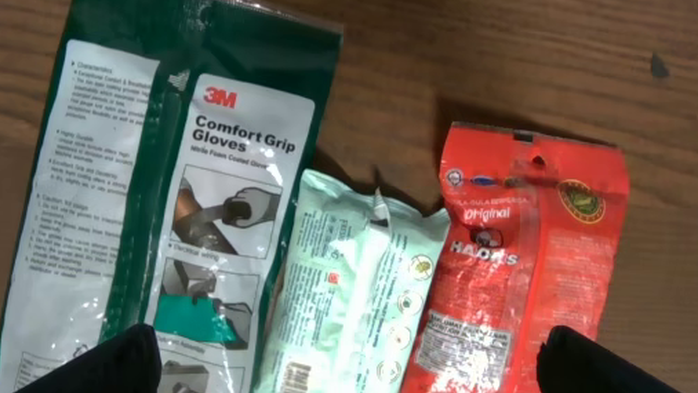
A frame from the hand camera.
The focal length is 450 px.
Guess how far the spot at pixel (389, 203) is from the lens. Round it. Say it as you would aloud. Twenty-four centimetres.
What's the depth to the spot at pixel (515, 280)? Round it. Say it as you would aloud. Twenty-two centimetres.
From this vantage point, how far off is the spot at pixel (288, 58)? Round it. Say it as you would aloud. Twenty-four centimetres.
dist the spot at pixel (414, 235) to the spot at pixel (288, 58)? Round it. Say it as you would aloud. Eleven centimetres.
